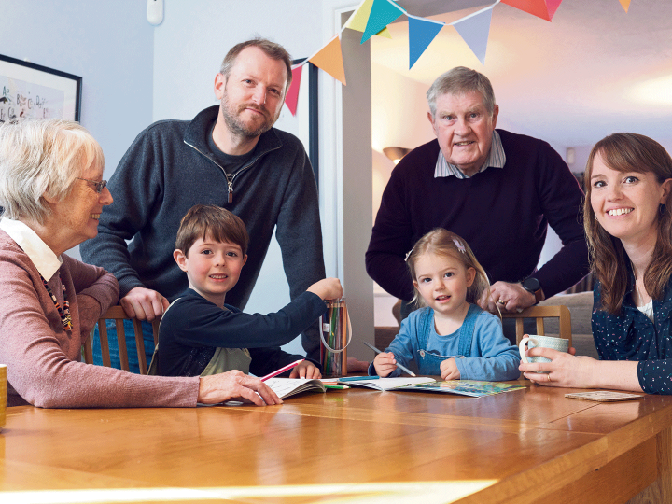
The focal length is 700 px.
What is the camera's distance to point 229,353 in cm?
167

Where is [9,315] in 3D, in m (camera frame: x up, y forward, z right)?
(-0.10, 1.08, -0.50)

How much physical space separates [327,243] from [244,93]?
2.98 feet

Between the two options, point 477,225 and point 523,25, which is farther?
point 523,25

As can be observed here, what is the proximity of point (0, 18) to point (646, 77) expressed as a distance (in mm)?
4754

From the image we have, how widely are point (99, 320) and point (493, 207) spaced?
1.25 meters

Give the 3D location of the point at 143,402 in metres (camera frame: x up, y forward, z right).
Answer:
(-0.24, 1.10, -0.30)

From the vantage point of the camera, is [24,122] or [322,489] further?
[24,122]

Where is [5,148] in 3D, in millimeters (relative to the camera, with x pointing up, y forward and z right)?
(192, 1302, -616)

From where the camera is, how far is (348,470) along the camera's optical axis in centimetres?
68

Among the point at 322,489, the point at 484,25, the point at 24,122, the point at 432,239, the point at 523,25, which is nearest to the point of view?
the point at 322,489

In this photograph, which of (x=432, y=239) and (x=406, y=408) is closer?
(x=406, y=408)

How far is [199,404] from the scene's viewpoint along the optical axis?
1150mm

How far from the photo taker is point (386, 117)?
18.2 feet

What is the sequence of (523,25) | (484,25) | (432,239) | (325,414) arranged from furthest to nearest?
(523,25)
(484,25)
(432,239)
(325,414)

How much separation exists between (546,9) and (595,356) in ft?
7.02

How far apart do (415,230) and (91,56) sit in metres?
1.80

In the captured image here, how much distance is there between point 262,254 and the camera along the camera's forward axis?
2.12 meters

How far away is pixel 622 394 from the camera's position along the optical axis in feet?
4.22

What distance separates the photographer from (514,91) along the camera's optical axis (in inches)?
235

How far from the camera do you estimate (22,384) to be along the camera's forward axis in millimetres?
1064

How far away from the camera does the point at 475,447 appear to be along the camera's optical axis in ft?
2.62

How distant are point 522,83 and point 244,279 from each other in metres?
4.30
